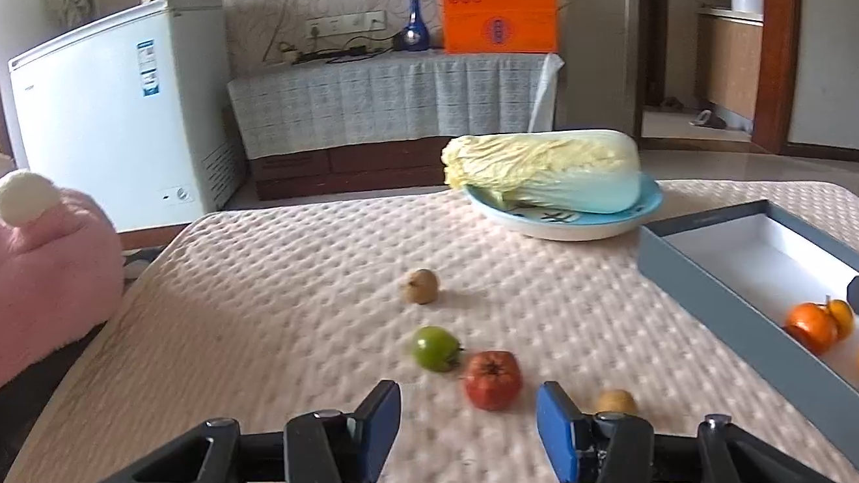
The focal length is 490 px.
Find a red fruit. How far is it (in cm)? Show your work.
Pixel: (490, 377)
Endpoints: (463, 380), (522, 380)
Size in pixels = 522 - 463 = 59 px
Real size ~ 3.2 cm
Distance from the camera = focal length * real size / size in pixels = 490 * 3.2 / 59 = 26.6 cm
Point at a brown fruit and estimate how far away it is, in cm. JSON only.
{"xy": [422, 286], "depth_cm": 35.8}
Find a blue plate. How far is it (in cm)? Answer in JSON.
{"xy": [617, 224], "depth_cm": 40.7}
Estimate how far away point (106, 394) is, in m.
0.271
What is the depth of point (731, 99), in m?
2.799
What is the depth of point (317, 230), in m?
0.481
